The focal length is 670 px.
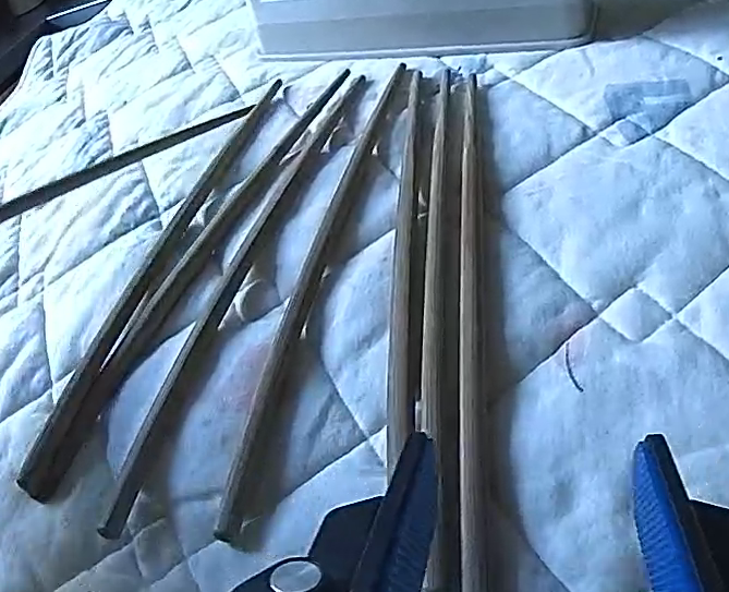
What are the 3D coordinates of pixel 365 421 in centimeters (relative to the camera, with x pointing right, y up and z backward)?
(0.0, -3.4, -18.4)

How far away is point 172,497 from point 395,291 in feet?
0.305

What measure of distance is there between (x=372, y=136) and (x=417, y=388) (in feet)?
0.427

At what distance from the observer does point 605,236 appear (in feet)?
0.681

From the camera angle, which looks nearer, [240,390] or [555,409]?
[555,409]

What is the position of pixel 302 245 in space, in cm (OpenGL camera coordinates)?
(-2.3, 1.8, -24.4)

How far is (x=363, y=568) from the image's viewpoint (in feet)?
0.268

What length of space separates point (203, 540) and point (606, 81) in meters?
0.244

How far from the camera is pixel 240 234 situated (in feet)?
0.850

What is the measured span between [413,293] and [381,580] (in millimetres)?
137

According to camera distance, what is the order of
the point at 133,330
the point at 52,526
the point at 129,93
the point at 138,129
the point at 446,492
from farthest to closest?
the point at 129,93, the point at 138,129, the point at 133,330, the point at 52,526, the point at 446,492

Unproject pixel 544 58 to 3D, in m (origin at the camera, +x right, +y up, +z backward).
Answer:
(0.083, 0.116, -0.303)

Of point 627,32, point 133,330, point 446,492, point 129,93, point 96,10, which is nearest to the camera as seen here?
point 446,492

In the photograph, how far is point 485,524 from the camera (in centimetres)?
15.1

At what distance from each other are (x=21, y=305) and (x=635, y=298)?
251 mm

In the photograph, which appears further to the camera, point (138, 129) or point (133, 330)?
point (138, 129)

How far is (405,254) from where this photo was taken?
221mm

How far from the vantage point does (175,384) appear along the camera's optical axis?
206 millimetres

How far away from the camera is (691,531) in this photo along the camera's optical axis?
0.084m

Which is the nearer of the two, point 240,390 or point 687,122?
point 240,390

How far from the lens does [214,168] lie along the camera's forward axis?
29.4 centimetres

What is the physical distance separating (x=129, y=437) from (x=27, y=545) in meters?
0.050

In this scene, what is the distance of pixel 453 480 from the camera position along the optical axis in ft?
0.527
